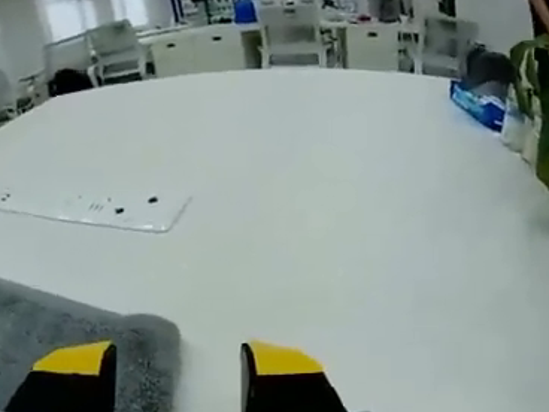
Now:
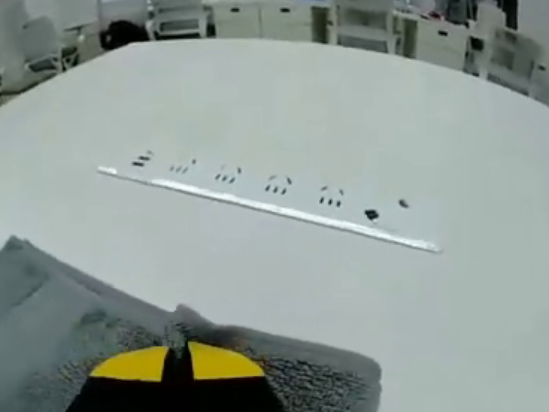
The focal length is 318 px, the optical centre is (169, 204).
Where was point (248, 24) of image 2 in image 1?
[183, 57]
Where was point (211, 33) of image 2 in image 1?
[150, 71]
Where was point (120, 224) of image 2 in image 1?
out of view
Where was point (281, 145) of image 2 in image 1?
[96, 173]
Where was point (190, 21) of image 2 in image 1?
[130, 62]
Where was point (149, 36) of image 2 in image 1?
[92, 81]
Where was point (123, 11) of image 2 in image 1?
[68, 58]
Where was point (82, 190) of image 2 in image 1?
out of view
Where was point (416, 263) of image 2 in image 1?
[142, 242]
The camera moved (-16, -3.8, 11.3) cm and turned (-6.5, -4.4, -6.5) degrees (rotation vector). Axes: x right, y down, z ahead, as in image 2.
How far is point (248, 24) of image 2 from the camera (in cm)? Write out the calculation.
In image 1: (183, 57)
Lens distortion: too large to triangulate
Estimated depth ≈ 211.6 cm
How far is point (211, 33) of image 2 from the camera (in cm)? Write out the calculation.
In image 1: (150, 71)
Lens distortion: too large to triangulate
Estimated depth ≈ 236.8 cm
